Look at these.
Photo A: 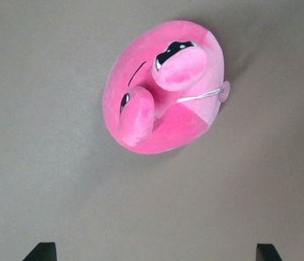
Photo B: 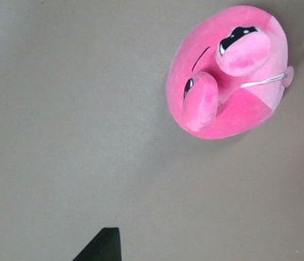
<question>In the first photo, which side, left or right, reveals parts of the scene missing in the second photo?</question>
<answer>right</answer>
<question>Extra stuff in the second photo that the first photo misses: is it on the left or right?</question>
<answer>left</answer>
